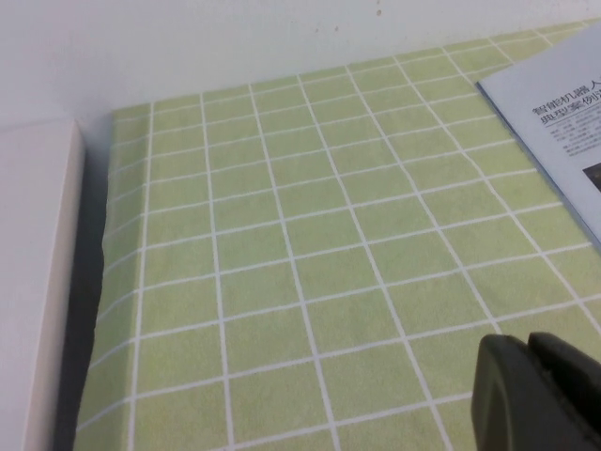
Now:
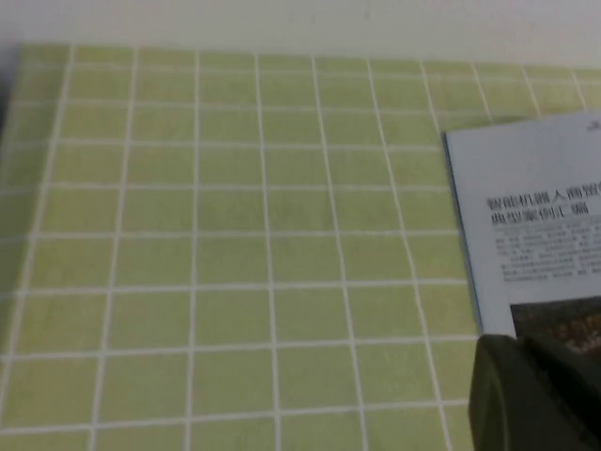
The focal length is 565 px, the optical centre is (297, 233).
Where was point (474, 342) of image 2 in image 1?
[560, 207]
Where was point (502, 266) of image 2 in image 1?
[564, 147]
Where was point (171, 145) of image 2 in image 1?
[242, 140]
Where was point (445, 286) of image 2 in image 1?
[514, 175]
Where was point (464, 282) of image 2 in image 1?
[532, 170]
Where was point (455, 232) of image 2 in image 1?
[511, 140]
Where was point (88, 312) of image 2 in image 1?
[198, 251]
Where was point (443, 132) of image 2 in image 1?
[476, 82]
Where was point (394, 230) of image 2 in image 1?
[452, 151]
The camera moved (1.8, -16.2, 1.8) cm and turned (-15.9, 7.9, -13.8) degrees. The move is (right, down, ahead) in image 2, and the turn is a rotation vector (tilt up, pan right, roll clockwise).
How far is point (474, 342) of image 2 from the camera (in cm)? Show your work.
In image 1: (560, 207)
Lens distortion: small
Corrected for the turn = (560, 207) rotated by (15.9, -7.9, 13.8) degrees = (496, 106)
Parallax in y = 106 - 342 = -236 px
Pixels from centre = 106 - 233 = -127 px
Depth = (focal length * move down - pixels from centre * move ahead) / parallax = (565 * (-16.2) - (-127) * 1.8) / (-236) = (-9153 - (-228.6)) / (-236) = -8924.4 / (-236) = 37.8 cm
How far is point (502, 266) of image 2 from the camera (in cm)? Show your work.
In image 1: (564, 147)
Lens distortion: small
Corrected for the turn = (564, 147) rotated by (15.9, -7.9, 13.8) degrees = (520, 47)
Parallax in y = 47 - 266 = -219 px
Pixels from centre = 47 - 233 = -186 px
Depth = (focal length * move down - pixels from centre * move ahead) / parallax = (565 * (-16.2) - (-186) * 1.8) / (-219) = (-9153 - (-334.8)) / (-219) = -8818.2 / (-219) = 40.3 cm
